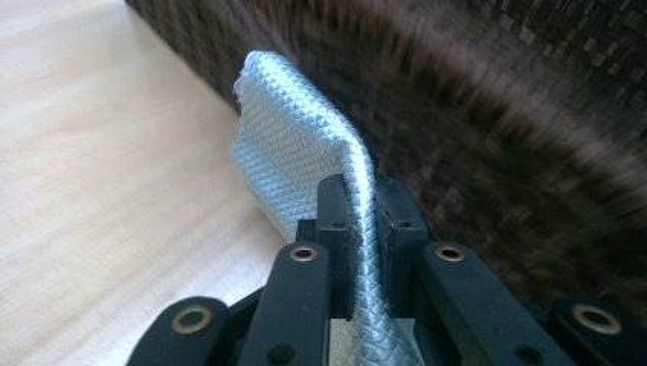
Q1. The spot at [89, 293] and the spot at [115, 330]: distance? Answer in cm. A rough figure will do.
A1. Approx. 2 cm

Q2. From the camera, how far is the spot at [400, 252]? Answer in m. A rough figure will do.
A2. Approx. 0.08 m

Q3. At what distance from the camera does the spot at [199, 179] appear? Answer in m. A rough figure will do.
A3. Approx. 0.19 m

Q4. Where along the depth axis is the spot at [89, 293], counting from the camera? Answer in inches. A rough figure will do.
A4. Approx. 6 in

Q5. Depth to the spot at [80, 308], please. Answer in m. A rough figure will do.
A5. Approx. 0.15 m

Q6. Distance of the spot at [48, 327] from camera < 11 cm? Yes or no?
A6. No

